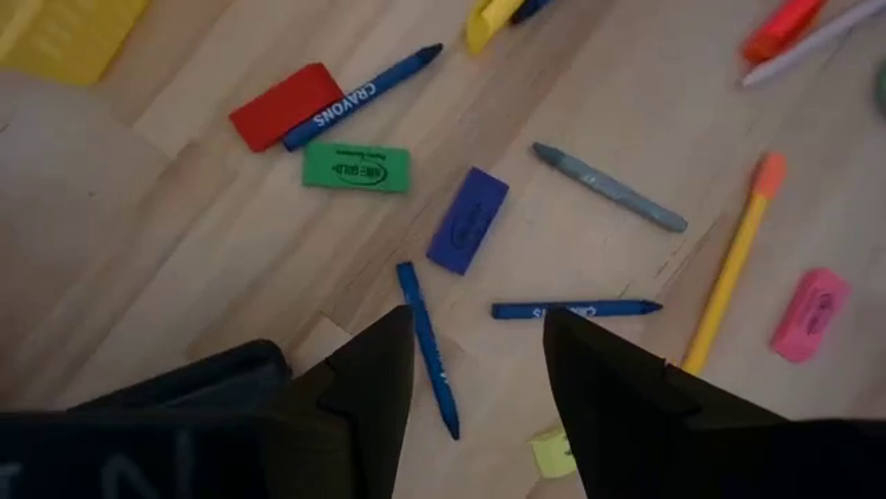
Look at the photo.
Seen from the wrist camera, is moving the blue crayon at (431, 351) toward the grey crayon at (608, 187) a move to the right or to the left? right
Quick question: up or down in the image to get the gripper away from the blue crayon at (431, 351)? up
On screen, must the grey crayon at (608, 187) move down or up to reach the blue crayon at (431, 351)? down
